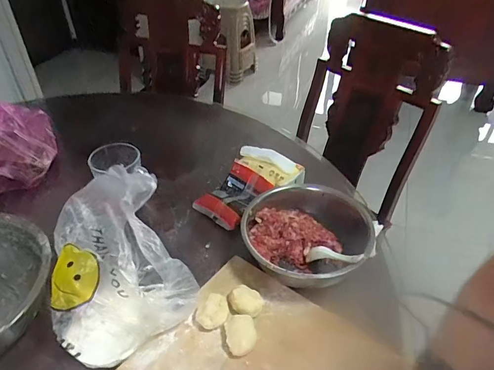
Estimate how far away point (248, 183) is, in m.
0.760
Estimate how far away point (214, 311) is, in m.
0.551
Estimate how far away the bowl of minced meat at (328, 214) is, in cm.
67.7
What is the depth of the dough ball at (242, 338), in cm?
54.6
